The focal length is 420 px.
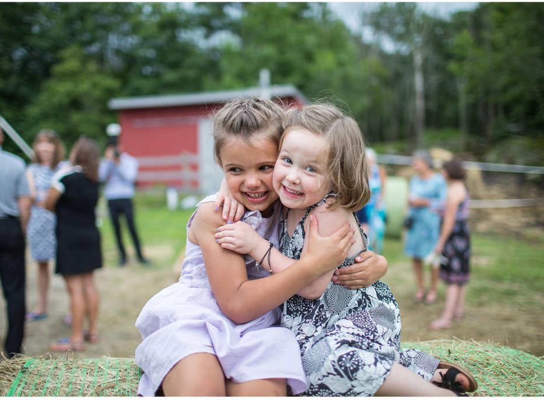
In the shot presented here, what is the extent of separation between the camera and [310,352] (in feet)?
5.31

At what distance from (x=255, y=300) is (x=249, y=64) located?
2098 cm

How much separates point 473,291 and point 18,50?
18.4ft

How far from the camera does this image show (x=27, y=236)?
482 cm

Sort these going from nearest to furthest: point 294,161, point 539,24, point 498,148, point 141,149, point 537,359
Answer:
1. point 294,161
2. point 537,359
3. point 539,24
4. point 498,148
5. point 141,149

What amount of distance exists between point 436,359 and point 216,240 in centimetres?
110

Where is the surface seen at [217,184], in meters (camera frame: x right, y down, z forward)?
(-1.61, -0.59, 12.58)

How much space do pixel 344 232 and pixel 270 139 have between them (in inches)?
18.3

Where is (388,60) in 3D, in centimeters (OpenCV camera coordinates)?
(744, -911, 2685)

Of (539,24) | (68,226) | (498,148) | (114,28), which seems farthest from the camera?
(114,28)

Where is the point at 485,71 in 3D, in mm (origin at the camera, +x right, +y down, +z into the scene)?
(2255, -1395, 4448)

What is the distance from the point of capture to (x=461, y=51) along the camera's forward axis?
6.46 metres

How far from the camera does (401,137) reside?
29199mm

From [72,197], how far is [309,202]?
9.41 ft

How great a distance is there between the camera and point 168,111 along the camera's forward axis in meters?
15.6

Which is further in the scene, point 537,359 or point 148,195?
point 148,195

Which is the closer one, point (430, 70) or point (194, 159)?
point (194, 159)

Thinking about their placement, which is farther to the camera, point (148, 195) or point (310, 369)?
point (148, 195)

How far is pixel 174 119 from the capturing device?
615 inches

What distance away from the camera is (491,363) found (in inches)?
86.7

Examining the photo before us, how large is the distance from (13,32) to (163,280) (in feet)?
11.3

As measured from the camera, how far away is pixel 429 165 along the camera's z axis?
205 inches

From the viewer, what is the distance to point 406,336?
4.05 metres
